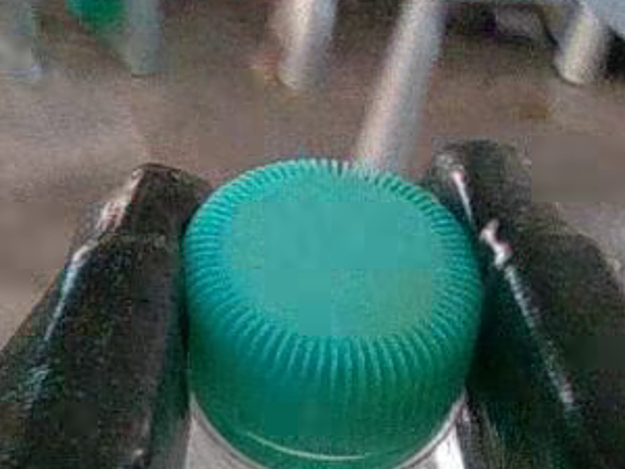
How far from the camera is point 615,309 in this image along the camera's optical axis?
71mm

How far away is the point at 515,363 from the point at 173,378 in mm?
28

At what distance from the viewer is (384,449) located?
79mm

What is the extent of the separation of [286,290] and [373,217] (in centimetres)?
1.4

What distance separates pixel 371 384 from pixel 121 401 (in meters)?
0.022

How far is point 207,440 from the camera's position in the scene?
0.277 feet

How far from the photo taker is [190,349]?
0.077 m

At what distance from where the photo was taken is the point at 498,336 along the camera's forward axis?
0.076 meters

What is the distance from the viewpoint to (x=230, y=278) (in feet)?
0.255

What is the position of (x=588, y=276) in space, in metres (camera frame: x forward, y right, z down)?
(0.074, 0.024, 0.003)

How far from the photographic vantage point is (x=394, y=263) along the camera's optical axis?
0.081 metres

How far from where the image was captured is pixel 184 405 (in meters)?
0.072

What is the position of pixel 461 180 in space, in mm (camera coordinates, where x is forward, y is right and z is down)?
(92, 16, -6)

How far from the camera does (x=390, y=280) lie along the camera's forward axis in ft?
0.260

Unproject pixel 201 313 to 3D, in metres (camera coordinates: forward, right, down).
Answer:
(0.076, -0.010, 0.007)
